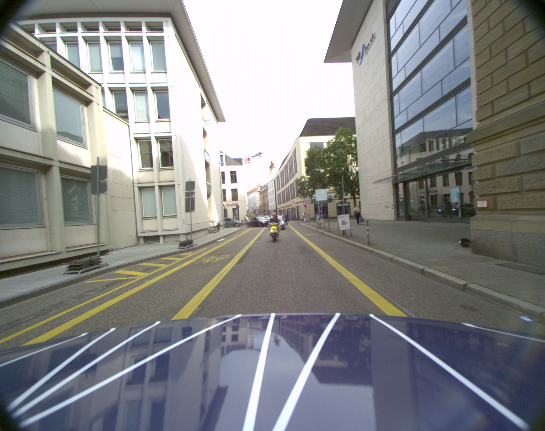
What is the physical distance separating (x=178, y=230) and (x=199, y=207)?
377 centimetres

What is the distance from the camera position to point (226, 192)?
40.0 m

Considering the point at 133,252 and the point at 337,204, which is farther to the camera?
the point at 337,204

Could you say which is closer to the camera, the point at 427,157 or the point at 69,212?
the point at 69,212

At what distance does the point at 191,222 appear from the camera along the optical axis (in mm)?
13750

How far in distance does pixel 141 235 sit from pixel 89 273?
21.4 ft

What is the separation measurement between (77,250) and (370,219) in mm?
24061

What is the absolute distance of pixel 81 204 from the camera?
9.32 metres

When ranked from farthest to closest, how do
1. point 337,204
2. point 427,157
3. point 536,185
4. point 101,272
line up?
point 337,204
point 427,157
point 101,272
point 536,185

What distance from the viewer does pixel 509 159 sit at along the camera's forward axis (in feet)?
14.3

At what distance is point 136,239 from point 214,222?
27.7 feet

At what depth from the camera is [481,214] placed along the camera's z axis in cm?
505

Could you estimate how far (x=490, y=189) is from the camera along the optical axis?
4.78 meters

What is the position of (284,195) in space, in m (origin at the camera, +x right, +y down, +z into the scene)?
(3.79, -7.51, 65.83)

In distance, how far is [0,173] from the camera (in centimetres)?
673

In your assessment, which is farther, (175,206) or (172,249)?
(175,206)

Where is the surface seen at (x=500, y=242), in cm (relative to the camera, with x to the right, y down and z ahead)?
(542, 59, 458)

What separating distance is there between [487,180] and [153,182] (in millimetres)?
15538

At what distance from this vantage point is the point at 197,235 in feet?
49.9

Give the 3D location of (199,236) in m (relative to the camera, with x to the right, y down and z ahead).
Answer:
(-6.08, 1.53, 15.63)

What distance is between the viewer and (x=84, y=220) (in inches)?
363

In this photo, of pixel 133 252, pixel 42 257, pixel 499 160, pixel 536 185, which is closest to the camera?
pixel 536 185

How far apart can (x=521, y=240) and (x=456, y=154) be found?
33.2 feet
